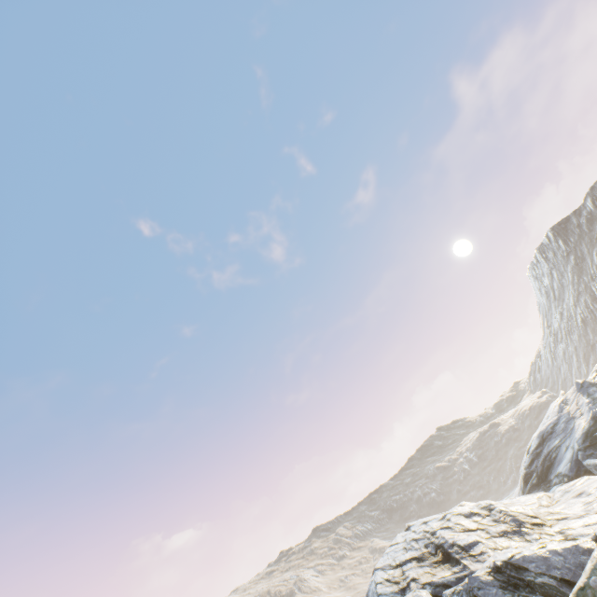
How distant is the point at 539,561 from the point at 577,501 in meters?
9.46

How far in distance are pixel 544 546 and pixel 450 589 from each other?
4106 millimetres

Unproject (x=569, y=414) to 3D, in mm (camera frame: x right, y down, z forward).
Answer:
(23546, 10091, 25938)

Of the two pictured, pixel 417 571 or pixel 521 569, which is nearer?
pixel 521 569

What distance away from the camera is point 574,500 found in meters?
17.0

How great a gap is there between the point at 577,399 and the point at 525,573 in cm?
2249

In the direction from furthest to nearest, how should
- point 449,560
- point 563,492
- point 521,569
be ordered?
point 563,492, point 449,560, point 521,569

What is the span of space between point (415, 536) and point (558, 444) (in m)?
16.3

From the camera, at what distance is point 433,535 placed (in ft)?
57.5

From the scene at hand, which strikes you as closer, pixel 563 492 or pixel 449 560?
pixel 449 560

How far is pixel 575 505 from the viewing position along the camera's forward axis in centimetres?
1630

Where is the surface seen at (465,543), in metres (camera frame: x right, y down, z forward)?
(8.41, 12.37, 15.08)

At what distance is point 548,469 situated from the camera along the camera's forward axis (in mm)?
26062

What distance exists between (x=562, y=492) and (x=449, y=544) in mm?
10759

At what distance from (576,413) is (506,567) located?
21182mm

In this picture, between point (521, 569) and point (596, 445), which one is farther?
point (596, 445)

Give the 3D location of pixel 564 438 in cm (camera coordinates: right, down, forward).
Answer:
(2232, 1177, 2502)

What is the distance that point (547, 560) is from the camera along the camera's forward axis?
10.3m

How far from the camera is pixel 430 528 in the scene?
19.2m

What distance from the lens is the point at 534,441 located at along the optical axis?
1152 inches

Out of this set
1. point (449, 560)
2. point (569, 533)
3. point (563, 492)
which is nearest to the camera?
point (569, 533)

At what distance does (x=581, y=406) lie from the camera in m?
24.9

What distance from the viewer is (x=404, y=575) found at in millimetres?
15305
